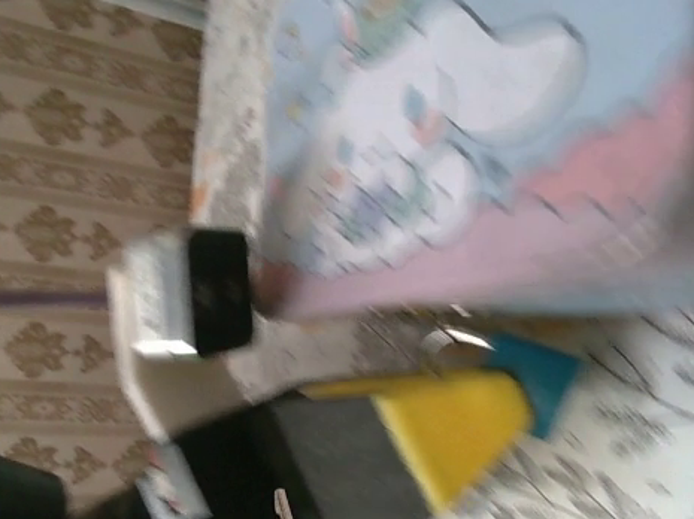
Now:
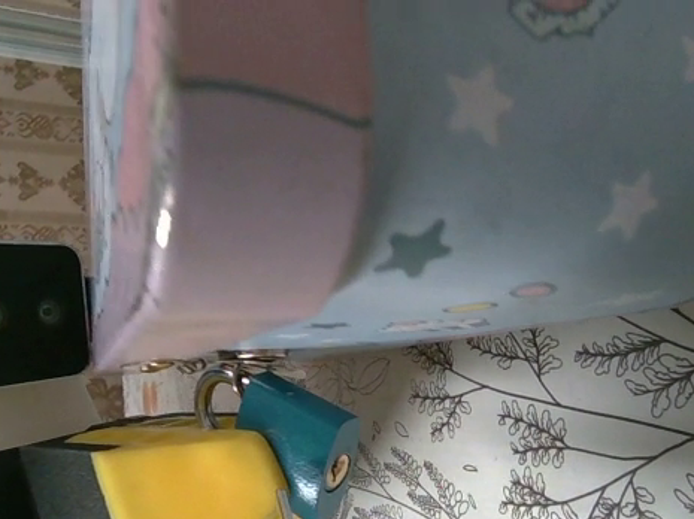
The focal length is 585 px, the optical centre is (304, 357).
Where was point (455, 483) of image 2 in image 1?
[636, 499]
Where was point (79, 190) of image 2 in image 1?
[162, 144]
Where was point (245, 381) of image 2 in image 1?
moved
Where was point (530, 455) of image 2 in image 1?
out of view
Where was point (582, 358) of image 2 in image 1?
out of view
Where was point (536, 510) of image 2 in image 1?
out of view
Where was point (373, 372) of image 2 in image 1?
hidden
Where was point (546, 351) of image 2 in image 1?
out of view
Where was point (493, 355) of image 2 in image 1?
out of view
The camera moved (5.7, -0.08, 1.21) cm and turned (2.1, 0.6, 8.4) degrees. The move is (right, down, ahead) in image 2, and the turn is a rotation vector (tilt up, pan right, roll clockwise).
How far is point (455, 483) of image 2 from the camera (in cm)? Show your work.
In image 1: (636, 499)
Lens distortion: small
Corrected for the turn = (636, 499) rotated by (-2.1, -0.6, -8.4) degrees = (649, 471)
Shift in x = 649 - 455 = 194 px
Pixels from centre = 649 - 304 = 345 px
Depth = (focal length × move right - pixels from centre × move ahead) / shift = (585 × 5.7 - 345 × 1.21) / 194 = (3334.5 - 417.45) / 194 = 2917.05 / 194 = 15.0 cm
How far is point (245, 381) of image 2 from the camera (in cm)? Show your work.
In image 1: it moved, so can't triangulate
Depth ≈ 12.0 cm
